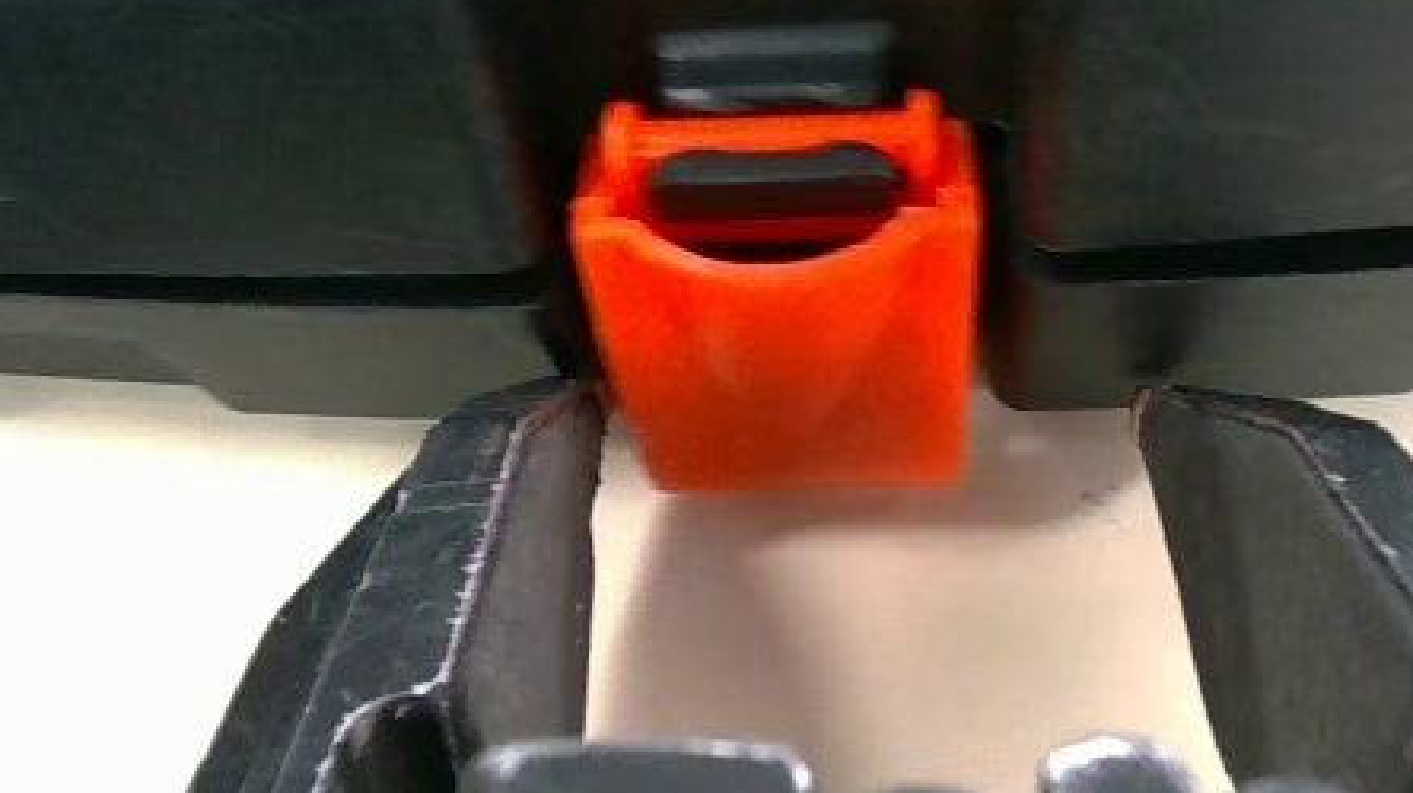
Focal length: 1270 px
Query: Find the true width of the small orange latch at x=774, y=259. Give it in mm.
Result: roughly 26mm
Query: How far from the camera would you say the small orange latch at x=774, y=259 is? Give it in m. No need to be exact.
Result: Looks like 0.09m.
